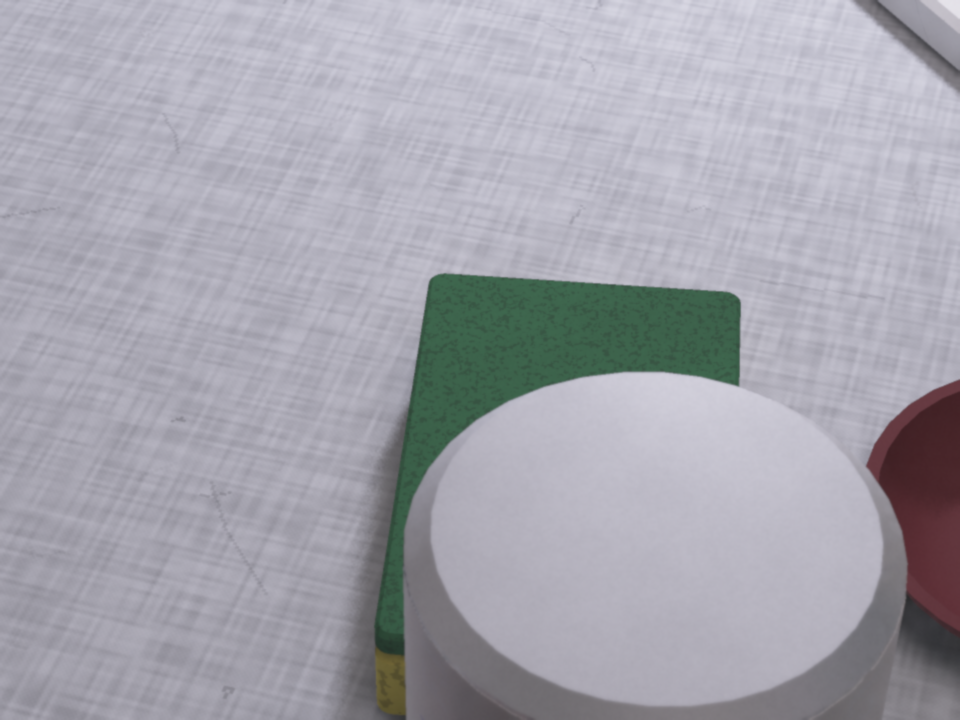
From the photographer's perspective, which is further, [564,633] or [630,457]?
[630,457]

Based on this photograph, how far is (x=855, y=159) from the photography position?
59.1 cm

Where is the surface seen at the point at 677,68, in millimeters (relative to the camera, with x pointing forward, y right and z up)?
(617, 51, 75)

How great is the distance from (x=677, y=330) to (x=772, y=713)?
0.186m

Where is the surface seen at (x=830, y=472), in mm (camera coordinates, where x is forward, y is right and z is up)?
(360, 52, -17)

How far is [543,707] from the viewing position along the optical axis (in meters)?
0.331

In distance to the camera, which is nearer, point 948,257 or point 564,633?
point 564,633

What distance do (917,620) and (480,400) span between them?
99 millimetres

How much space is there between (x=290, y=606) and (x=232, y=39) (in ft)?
0.638

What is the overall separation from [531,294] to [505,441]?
154mm

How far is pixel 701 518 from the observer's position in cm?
35.3

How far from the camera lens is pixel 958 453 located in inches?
19.93

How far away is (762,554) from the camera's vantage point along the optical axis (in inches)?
13.72

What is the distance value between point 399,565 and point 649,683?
0.135m

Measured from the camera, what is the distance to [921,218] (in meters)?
0.574

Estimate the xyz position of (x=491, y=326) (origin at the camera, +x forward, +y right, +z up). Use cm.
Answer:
(50.9, 0.2, 0.7)

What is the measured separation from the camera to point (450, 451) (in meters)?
0.366

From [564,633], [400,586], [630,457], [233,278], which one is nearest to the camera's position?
[564,633]

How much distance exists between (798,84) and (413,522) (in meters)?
0.288

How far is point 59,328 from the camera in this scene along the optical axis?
1.785 feet

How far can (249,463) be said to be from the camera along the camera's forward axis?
514 mm

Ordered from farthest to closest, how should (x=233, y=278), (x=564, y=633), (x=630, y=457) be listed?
(x=233, y=278) > (x=630, y=457) > (x=564, y=633)
